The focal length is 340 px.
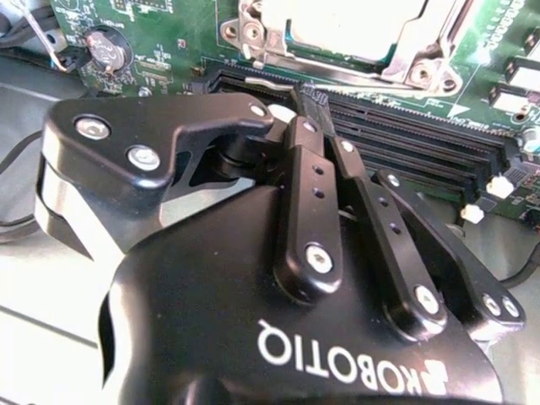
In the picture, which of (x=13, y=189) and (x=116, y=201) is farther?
(x=13, y=189)

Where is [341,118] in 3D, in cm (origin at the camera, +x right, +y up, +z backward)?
(3.4, 4.0, -16.0)

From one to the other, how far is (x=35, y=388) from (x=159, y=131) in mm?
105

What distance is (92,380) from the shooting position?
11.9 cm

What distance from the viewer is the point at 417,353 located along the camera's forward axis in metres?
0.063

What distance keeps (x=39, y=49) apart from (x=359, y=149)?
21.0cm

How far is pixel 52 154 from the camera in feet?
0.226

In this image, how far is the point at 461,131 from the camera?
145 millimetres

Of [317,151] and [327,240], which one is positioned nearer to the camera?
[327,240]

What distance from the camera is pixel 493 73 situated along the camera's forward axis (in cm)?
12.6

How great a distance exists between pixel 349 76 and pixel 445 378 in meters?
0.118

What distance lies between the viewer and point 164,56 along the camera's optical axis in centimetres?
16.7

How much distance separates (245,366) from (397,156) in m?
0.142

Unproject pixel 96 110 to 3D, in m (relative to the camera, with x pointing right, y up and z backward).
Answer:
(-0.039, 0.020, -0.075)

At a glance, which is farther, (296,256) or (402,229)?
(402,229)

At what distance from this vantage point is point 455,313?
84 mm

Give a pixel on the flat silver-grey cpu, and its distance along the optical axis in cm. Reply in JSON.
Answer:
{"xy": [354, 20], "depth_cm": 12.0}

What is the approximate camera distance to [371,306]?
6.7 centimetres
